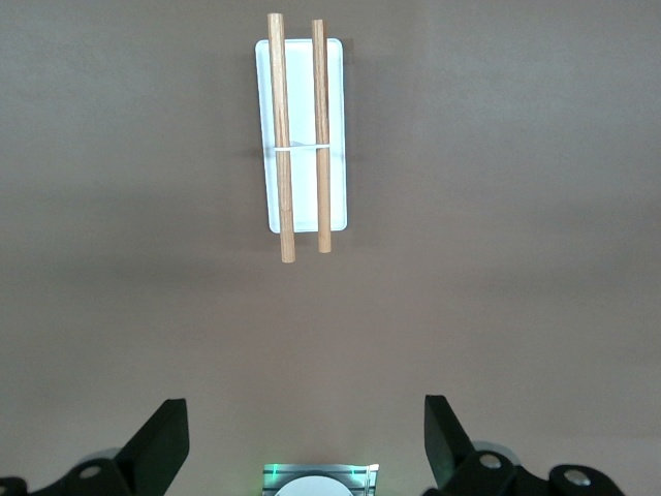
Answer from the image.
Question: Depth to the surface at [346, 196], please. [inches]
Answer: roughly 21 in

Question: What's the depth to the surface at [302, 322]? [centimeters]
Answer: roughly 60 cm

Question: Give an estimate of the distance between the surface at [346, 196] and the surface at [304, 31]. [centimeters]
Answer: roughly 21 cm

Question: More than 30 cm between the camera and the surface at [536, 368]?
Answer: yep

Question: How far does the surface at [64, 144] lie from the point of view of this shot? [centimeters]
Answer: roughly 51 cm

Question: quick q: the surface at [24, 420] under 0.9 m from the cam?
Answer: yep

